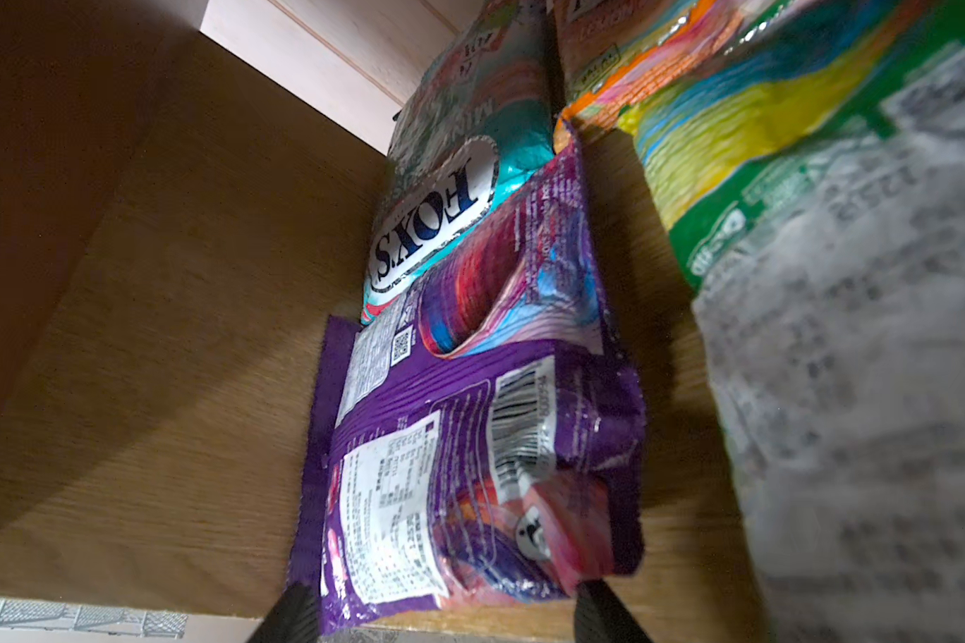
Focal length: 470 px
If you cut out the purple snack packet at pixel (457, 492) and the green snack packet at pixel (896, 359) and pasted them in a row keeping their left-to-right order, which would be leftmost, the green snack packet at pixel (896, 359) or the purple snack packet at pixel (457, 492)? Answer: The purple snack packet
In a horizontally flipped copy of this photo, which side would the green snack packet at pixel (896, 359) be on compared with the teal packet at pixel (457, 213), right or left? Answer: Left
